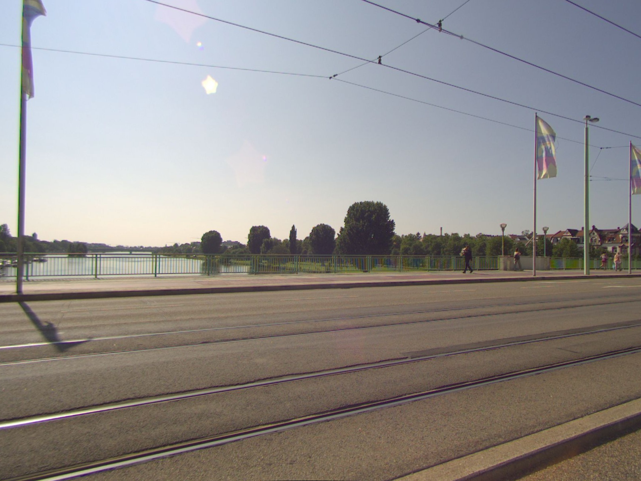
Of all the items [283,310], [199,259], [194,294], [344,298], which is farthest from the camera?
[199,259]

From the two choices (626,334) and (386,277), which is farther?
(386,277)

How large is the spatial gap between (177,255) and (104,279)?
13.8 ft

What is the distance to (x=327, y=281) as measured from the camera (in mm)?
17217

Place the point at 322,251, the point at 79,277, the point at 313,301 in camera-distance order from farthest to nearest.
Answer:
the point at 322,251 > the point at 79,277 > the point at 313,301

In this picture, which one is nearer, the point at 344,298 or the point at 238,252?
the point at 344,298

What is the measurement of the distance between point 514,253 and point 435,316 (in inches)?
986

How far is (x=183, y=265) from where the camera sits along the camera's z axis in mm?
19161

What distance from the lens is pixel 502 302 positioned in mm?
10669

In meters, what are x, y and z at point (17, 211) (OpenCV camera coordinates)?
(-9.54, -0.86, 12.22)

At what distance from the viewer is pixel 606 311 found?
9023mm

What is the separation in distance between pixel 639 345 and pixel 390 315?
13.2ft

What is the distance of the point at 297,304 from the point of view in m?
10.6

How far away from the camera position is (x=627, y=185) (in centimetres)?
3123

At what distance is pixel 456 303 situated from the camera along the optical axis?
10.3 meters

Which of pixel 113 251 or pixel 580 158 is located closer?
pixel 113 251

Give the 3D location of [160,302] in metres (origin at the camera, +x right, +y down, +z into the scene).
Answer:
(-4.49, 1.67, 10.92)

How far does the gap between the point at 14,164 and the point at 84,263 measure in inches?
231

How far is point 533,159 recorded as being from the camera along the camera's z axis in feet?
83.1

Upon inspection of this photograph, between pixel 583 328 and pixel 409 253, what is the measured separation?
19.1 meters

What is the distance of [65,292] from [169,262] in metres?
6.55

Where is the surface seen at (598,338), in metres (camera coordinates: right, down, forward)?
(4.42, 1.50, 6.37)

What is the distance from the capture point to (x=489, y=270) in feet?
86.3
